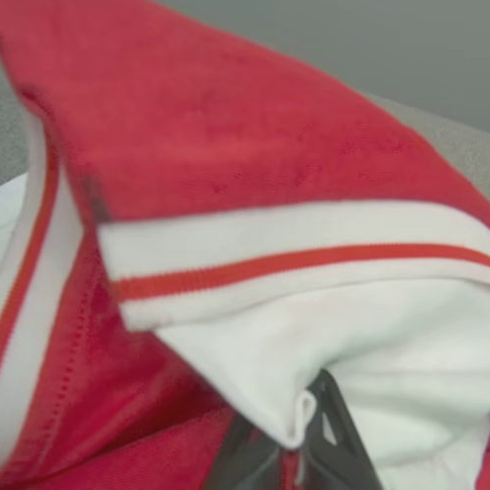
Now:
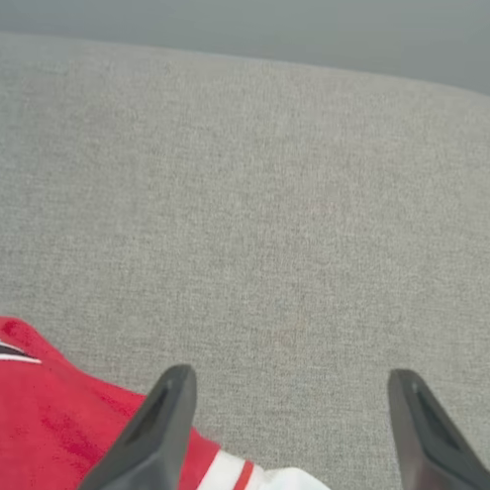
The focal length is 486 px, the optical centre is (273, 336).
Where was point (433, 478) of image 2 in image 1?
on the gripper
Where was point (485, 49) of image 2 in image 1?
out of view
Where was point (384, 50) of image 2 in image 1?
out of view
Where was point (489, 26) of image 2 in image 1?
out of view
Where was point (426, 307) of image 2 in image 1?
out of view
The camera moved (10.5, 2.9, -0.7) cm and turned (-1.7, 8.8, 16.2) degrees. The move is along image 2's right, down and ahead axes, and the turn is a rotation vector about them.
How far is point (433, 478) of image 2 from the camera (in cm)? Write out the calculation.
In image 1: it moves with the camera, so can't triangulate
Depth by eye ≈ 8.2 cm
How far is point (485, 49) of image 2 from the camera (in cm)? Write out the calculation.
In image 1: out of view, so can't triangulate
Depth by eye ≈ 50.0 cm
